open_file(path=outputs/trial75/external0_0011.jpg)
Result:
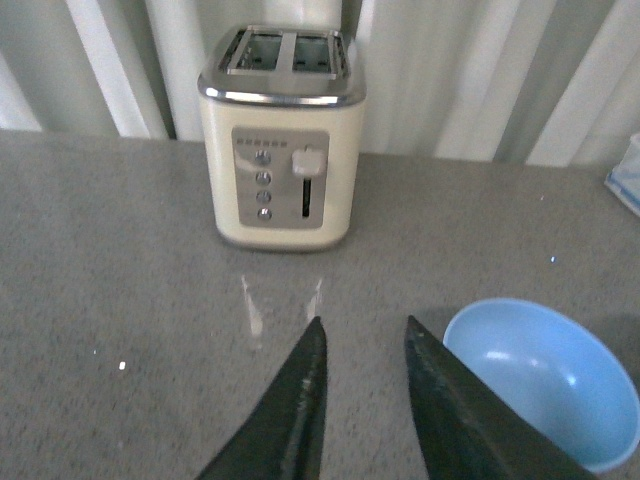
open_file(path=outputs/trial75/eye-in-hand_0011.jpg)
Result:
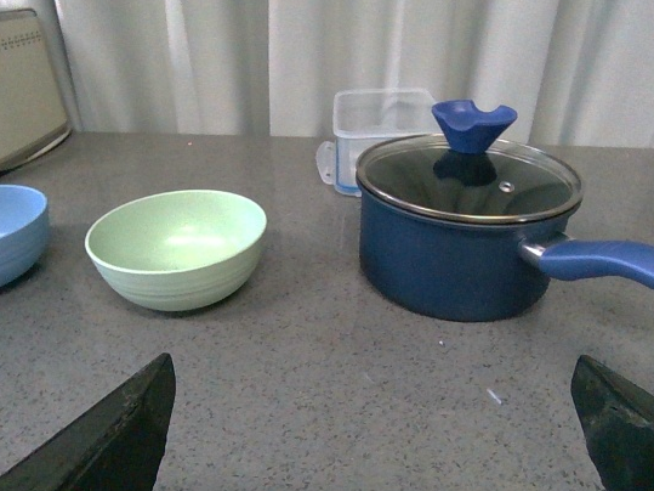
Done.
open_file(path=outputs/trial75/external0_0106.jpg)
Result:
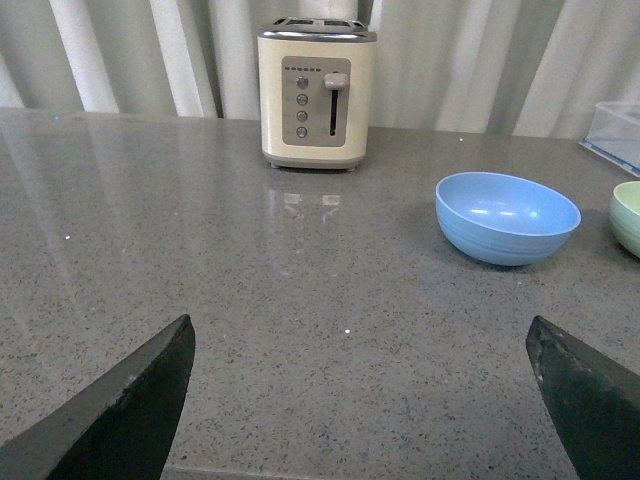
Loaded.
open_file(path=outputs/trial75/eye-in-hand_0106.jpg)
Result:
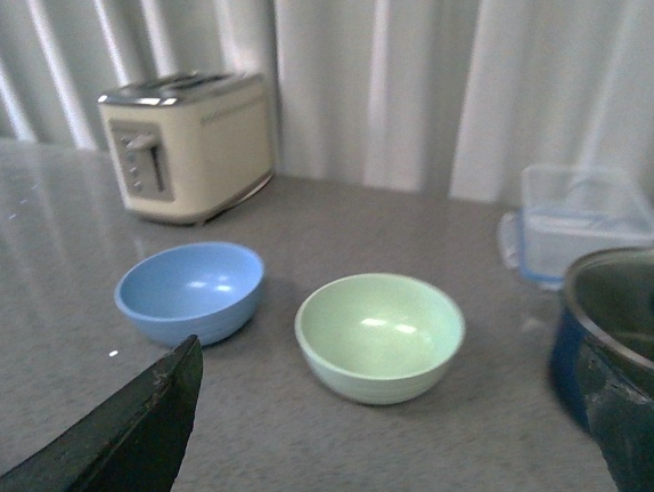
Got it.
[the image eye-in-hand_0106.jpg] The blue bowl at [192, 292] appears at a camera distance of 490 millimeters.
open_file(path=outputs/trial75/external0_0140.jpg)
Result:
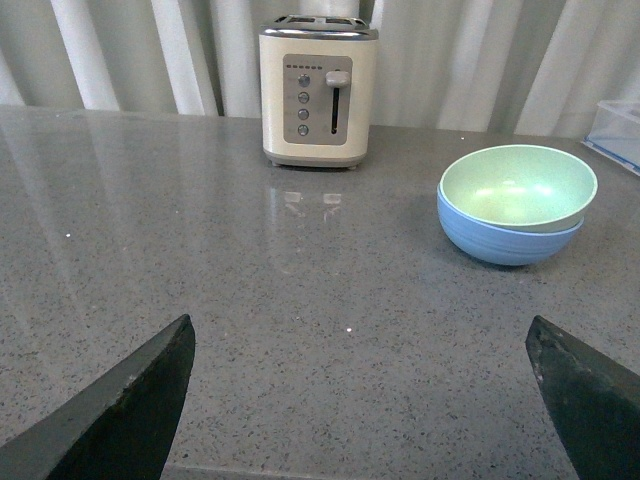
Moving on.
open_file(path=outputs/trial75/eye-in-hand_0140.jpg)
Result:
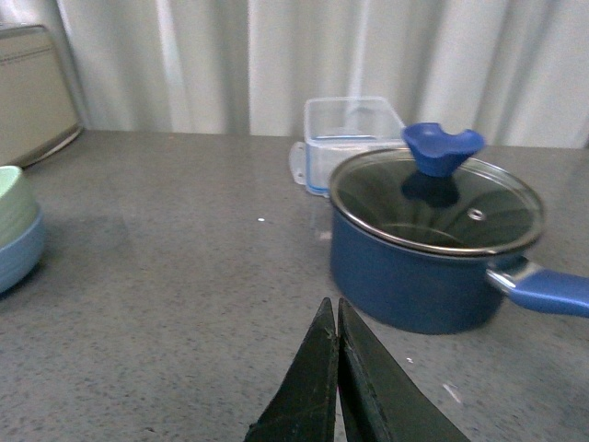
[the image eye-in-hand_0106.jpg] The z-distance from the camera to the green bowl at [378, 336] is 423 millimeters.
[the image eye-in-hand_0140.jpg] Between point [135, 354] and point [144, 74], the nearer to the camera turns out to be point [135, 354].
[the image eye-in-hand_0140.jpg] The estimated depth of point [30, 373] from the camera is 259 millimeters.
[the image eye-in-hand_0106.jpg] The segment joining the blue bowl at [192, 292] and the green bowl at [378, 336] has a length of 207 millimeters.
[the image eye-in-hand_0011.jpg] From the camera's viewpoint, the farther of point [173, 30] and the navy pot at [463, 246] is point [173, 30].
